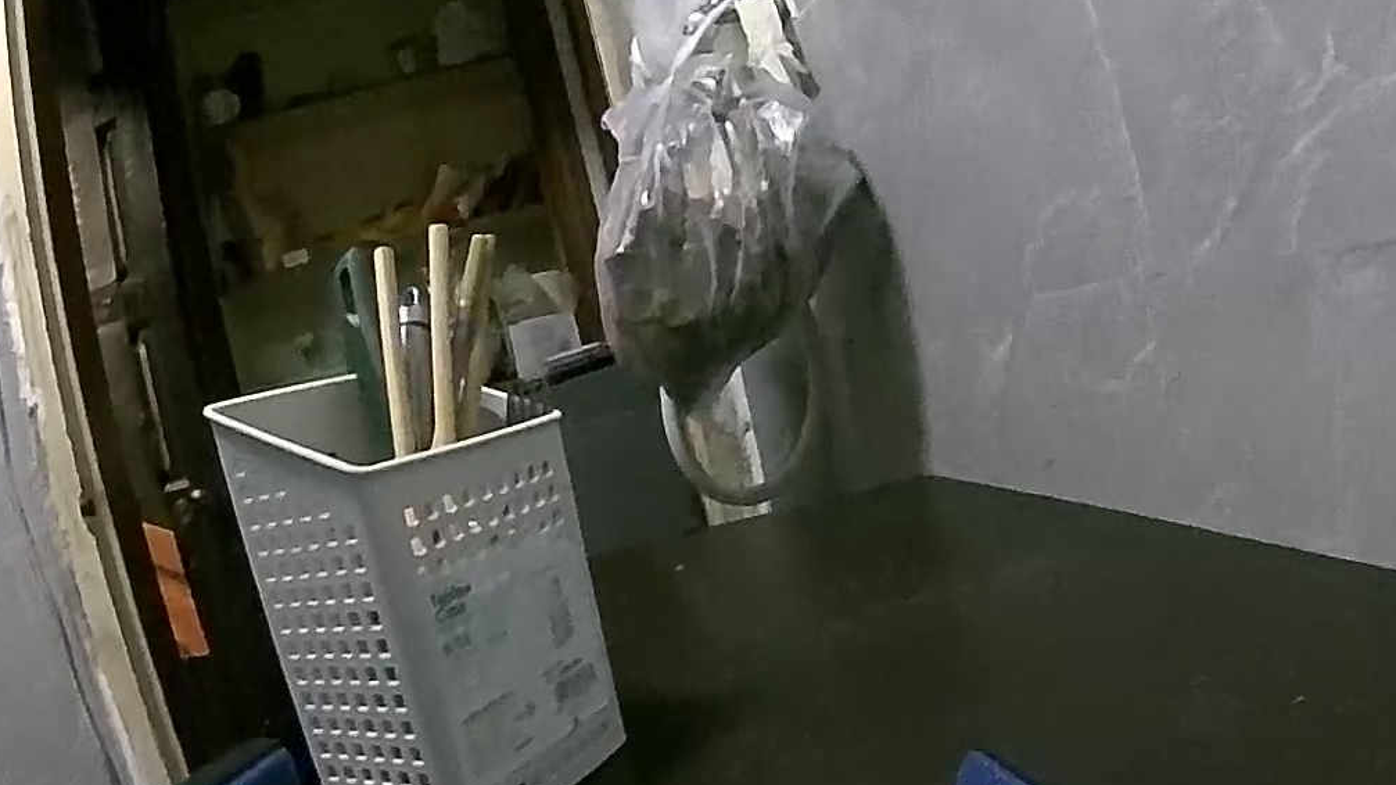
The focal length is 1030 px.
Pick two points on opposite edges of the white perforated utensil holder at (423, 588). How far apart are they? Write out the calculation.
Physical size ≈ 12.4 cm
Edge pixels: (278, 650), (586, 560)
Size in pixels = √((586 - 278)² + (650 - 560)²) = 321 px
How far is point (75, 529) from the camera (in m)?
1.005
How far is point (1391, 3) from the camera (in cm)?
28.1
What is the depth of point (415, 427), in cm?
38.8
